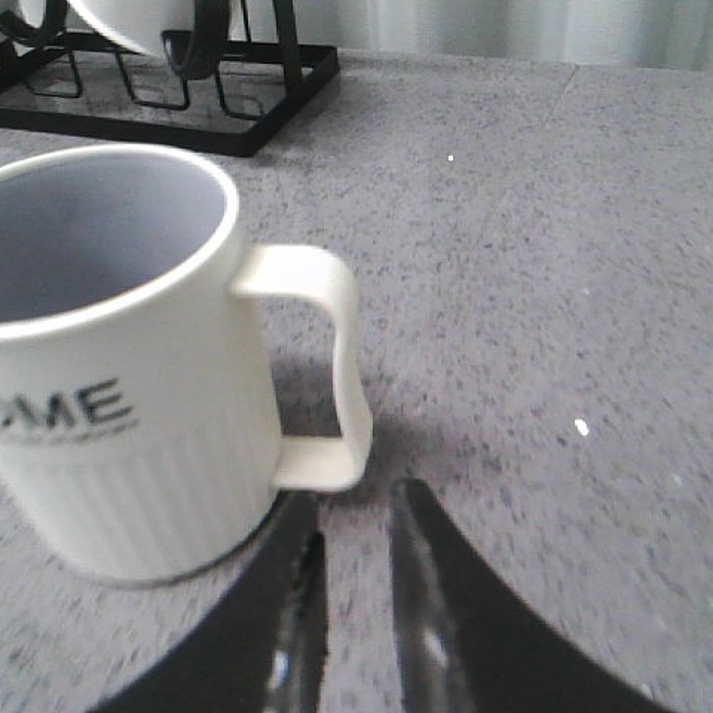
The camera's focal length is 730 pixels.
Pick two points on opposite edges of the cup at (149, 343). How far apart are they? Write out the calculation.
Physical size ≈ 11.1 cm
Opposite edges: (13, 164), (271, 503)
Size in the image = √((271 − 13)² + (503 − 164)²) = 426 px
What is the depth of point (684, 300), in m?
0.27
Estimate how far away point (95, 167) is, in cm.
18.9
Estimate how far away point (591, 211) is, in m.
0.32
